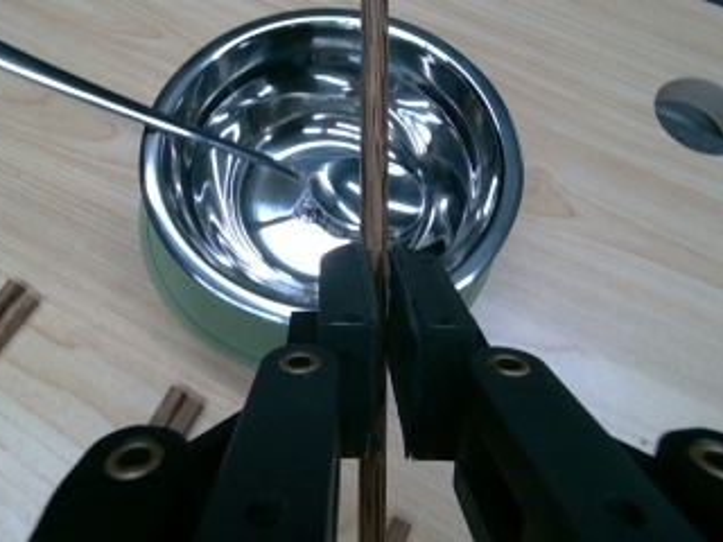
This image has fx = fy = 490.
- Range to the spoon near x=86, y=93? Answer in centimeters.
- Approximately 16 centimeters
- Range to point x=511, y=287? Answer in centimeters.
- Approximately 22 centimeters
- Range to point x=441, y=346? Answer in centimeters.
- Approximately 8 centimeters
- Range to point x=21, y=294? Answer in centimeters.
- Approximately 19 centimeters
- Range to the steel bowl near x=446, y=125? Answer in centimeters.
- Approximately 20 centimeters
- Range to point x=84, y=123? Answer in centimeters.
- Approximately 23 centimeters
